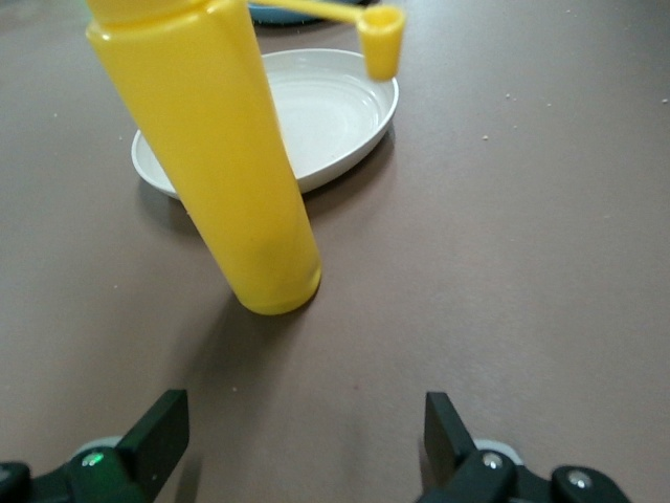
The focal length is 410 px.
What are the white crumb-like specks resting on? The brownish-grey tabletop
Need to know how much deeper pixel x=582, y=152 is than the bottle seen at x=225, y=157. 115 millimeters
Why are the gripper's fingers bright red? They aren't red; the gripper's fingers are black.
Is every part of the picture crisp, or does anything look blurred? Some parts look slightly blurred
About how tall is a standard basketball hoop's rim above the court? A standard basketball rim is 10 feet, or about 3.05 metres, above the court.
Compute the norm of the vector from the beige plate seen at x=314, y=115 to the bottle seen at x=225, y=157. 202 millimeters
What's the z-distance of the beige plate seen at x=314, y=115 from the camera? 317 millimeters
